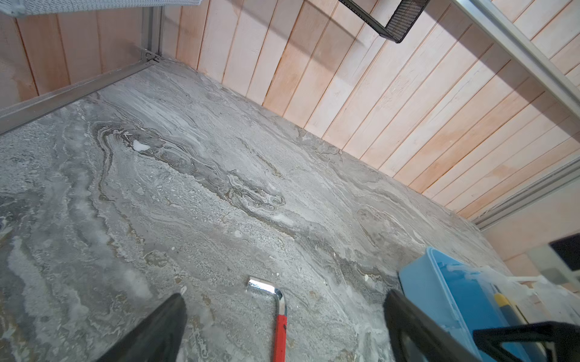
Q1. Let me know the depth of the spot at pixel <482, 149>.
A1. 0.619 m

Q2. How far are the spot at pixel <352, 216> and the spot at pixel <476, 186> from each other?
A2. 0.587 m

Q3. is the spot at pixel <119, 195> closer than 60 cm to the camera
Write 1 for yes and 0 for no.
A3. 1

